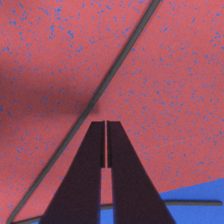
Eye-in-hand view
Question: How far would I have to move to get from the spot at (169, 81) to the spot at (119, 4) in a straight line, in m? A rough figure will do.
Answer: 0.07 m.

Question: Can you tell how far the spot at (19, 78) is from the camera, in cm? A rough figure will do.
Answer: 13 cm.

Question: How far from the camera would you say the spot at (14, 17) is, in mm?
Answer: 117 mm.

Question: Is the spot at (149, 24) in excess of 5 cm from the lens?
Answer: Yes.

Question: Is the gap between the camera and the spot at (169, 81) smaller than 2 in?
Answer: No.

